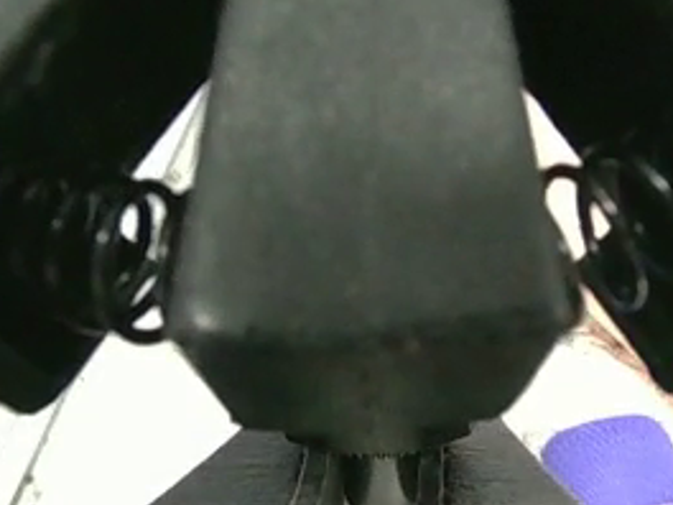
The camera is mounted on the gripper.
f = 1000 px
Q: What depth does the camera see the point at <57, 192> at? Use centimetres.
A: 6.7 centimetres
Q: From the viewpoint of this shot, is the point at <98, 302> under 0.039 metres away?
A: No
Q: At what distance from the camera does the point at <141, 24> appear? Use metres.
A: 0.067 metres
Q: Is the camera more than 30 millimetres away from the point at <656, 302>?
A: Yes
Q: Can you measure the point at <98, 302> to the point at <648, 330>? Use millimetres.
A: 38 millimetres
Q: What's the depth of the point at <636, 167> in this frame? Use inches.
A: 2.5 inches
